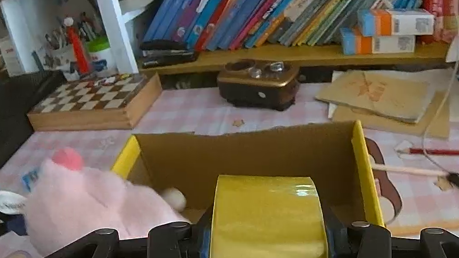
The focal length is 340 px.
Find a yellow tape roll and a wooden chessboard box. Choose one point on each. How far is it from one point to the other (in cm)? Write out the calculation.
Yellow tape roll: pixel (269, 253), depth ≈ 9.4 cm
Wooden chessboard box: pixel (114, 102), depth ≈ 57.4 cm
Gap across the image ≈ 29.9 cm
Depth gap = 57.4 - 9.4 = 48.0 cm
Distance = √(gap across the image² + depth gap²) = √(29.9² + 48.0²) = 56.6 cm
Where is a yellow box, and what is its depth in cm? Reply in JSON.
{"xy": [327, 153], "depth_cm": 33.6}
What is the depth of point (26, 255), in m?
0.347
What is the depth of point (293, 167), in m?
0.349
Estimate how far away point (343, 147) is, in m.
0.330
